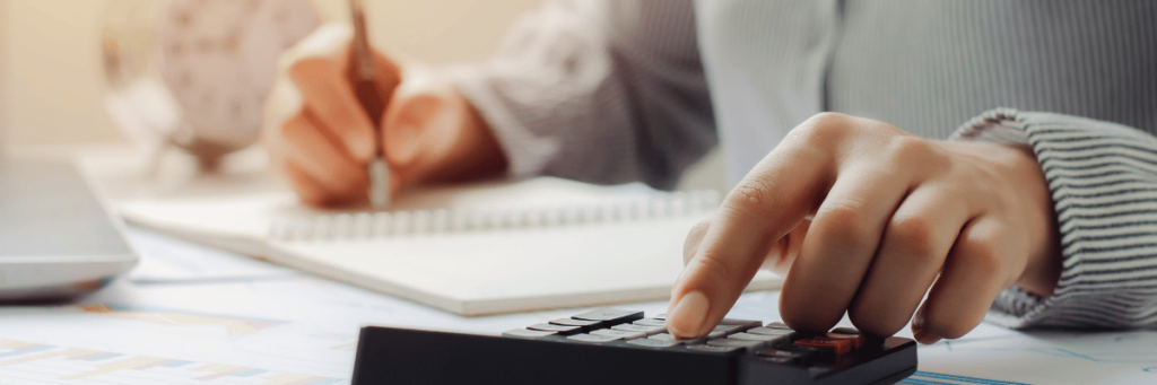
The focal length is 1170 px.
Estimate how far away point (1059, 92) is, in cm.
38.8
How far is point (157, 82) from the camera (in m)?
0.68
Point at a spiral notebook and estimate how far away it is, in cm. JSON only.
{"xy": [467, 243], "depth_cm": 43.4}
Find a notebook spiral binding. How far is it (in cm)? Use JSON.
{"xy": [494, 218], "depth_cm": 46.9}
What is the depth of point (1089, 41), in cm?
38.0
